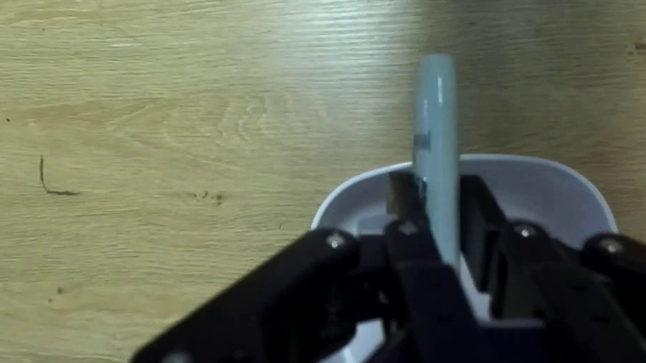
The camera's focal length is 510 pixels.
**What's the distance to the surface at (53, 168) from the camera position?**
roughly 37.8 cm

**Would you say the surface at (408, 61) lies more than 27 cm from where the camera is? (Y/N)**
Y

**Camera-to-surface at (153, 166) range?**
roughly 37.0 cm

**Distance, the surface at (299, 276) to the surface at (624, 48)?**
roughly 32.2 cm

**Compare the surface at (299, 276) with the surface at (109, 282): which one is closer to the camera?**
the surface at (299, 276)

